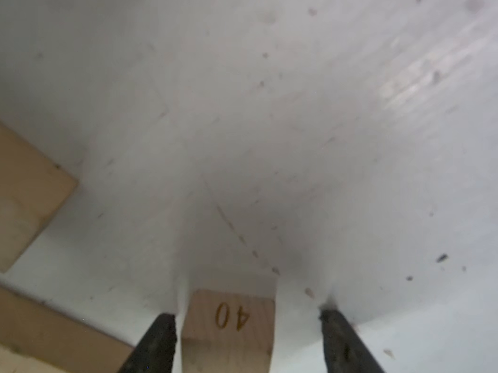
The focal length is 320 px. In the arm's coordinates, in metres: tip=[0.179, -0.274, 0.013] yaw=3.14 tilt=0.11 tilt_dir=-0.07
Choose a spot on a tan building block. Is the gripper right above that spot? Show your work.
Tan building block: at (226, 361)
Where the gripper would land: (253, 329)
Offset right in the image ≈ -0.006 m
Offset up in the image ≈ 0.002 m
Image right, in the arm's axes = (cos(yaw), sin(yaw)) = (cos(3.14), sin(3.14)) = (-1.000, 0.002)
Image up, in the arm's axes = (-sin(yaw), cos(yaw)) = (-0.002, -1.000)
Move = offset right × image right + offset up × image up = -0.006 × (-1.000, 0.002) + 0.002 × (-0.002, -1.000) = (0.006, -0.002) m
New position = tip + move = (0.179, -0.274) + (0.006, -0.002) = (0.185, -0.276) m
Distance to move = √(0.006² + (-0.002)²) = 0.006 m
Lined up (within 0.02 m)? 0.006 < 0.02, so yes
